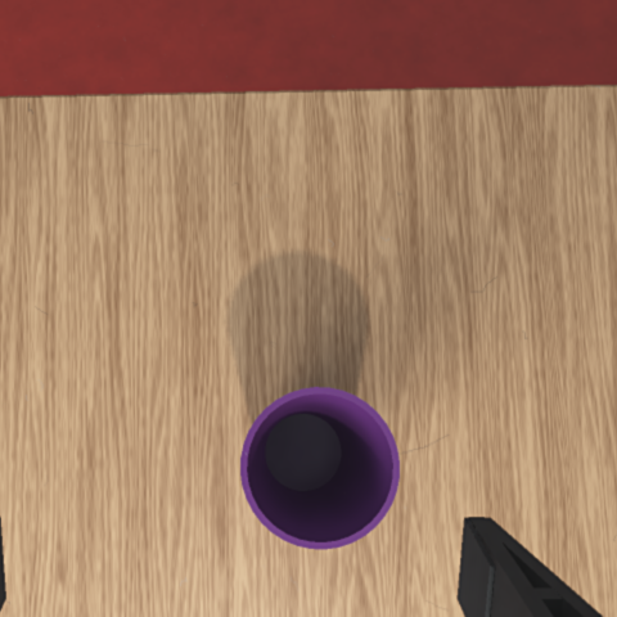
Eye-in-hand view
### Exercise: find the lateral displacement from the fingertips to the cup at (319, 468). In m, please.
That's 0.05m to the right.

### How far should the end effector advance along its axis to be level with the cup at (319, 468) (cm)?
Looks like 31cm.

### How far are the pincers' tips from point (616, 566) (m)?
approx 0.41m

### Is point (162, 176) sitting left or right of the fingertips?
I'm going with left.

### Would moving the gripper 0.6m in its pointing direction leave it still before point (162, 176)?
Nope

